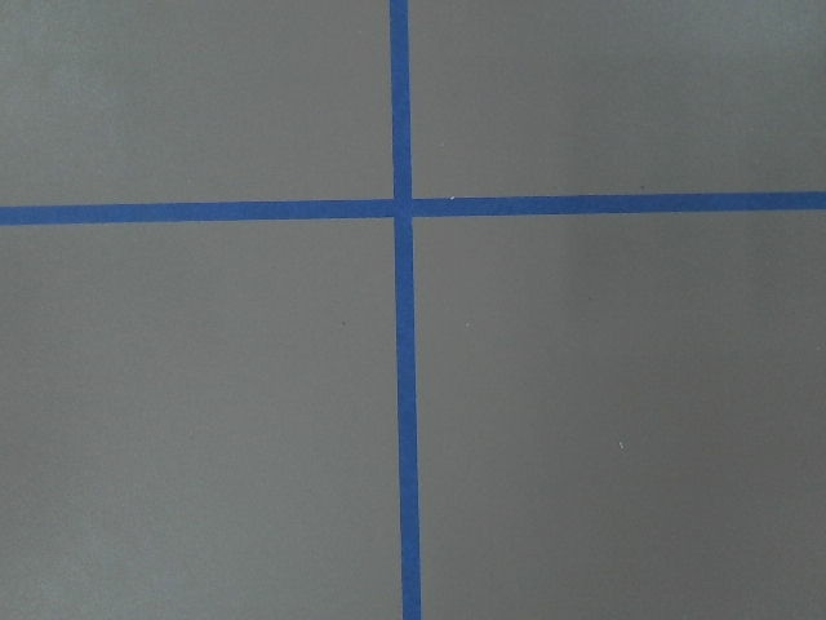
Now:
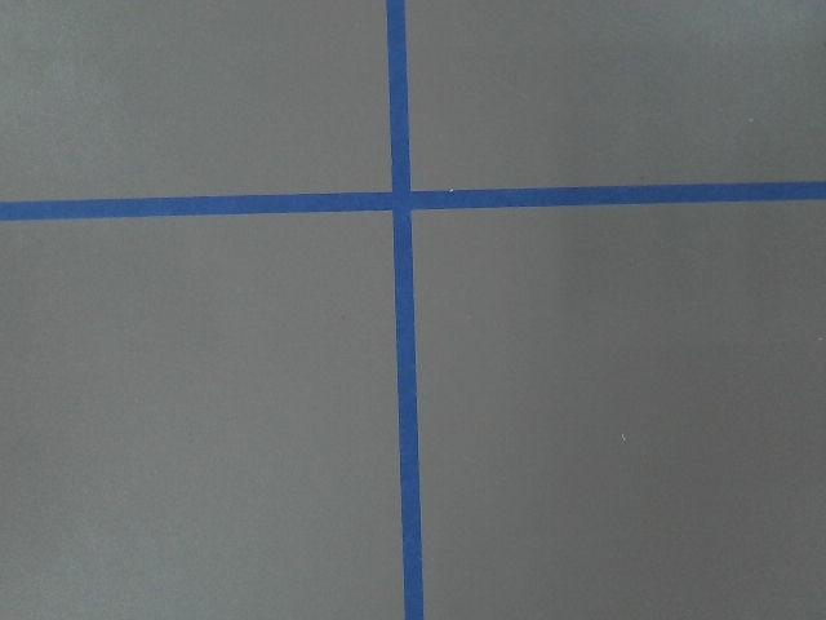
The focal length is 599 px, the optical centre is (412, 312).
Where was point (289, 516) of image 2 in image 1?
[289, 519]
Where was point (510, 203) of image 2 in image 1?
[511, 211]
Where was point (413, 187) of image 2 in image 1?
[415, 195]
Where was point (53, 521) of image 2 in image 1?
[56, 522]
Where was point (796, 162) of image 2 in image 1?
[797, 172]
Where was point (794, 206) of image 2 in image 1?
[794, 215]
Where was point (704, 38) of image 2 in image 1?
[705, 47]
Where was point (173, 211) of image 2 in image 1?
[176, 216]
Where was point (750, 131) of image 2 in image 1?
[751, 140]
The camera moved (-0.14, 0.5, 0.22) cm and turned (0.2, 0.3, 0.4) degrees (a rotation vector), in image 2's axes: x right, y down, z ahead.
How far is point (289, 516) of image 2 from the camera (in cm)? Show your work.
Same point in image 1: (289, 519)
Lens distortion: small
Corrected for the turn = (289, 519) rotated by (-0.2, -0.3, -0.4) degrees = (287, 522)
Parallax in y = 522 - 516 = 6 px, too small to triangulate
Estimated depth ≈ 32.1 cm
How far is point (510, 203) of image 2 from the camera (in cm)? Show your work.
Same point in image 1: (511, 211)
Lens distortion: small
Corrected for the turn = (511, 211) rotated by (-0.2, -0.3, -0.4) degrees = (507, 213)
Parallax in y = 213 - 203 = 10 px
Pixels from centre = 213 - 312 = -99 px
Depth = (focal length × move down - pixels from centre × move ahead) / parallax = (599 × 0.5 - (-99) × 0.22) / 10 = (299.5 - (-21.78)) / 10 = 321.28 / 10 = 32.1 cm
